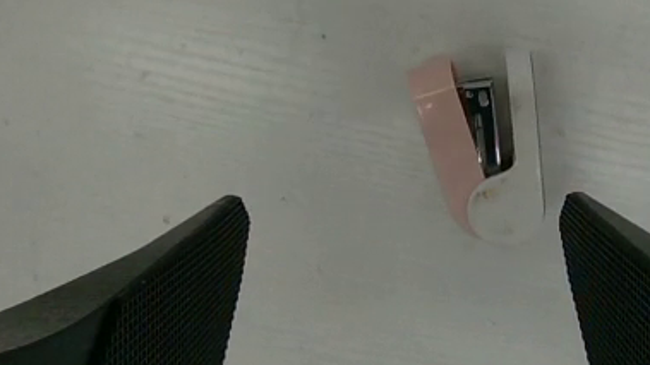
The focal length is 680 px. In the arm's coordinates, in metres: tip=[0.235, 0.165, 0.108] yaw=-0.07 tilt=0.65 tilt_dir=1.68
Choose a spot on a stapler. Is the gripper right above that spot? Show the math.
Stapler: pixel (477, 143)
Spot straight below the gripper: (437, 113)
Offset right in the picture ≈ 0.014 m
Offset up in the picture ≈ -0.010 m
Picture right, in the arm's axes = (cos(yaw), sin(yaw)) = (cos(-0.07), sin(-0.07)) = (0.998, -0.070)
Picture up, in the arm's axes = (-sin(yaw), cos(yaw)) = (0.070, 0.998)
Move = offset right · picture right + offset up · picture up = 0.014 · (0.998, -0.070) + (-0.010) · (0.070, 0.998) = (0.013, -0.011) m
Target = tip + move = (0.235, 0.165) + (0.013, -0.011) = (0.248, 0.154) m
Distance to move = √(0.013² + (-0.011)²) = 0.017 m
Lined up (within 0.02 m)? 0.017 < 0.02, so yes
